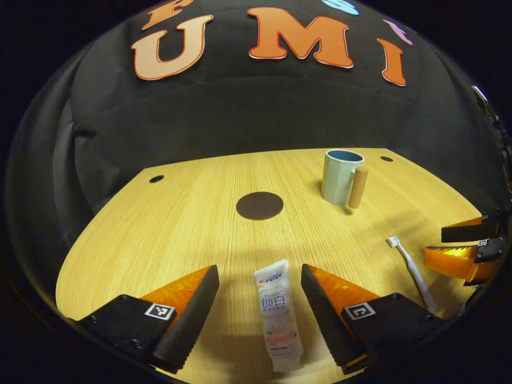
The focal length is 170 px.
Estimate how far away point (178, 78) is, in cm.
38.3
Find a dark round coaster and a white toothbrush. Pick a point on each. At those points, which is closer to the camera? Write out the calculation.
Dark round coaster: pixel (259, 205), depth: about 31.5 cm
White toothbrush: pixel (392, 240), depth: about 19.7 cm
Comparison: 19.7 < 31.5
Answer: white toothbrush
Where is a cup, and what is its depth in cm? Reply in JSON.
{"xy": [344, 173], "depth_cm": 26.3}
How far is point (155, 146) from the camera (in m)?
0.552
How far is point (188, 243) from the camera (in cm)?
24.1
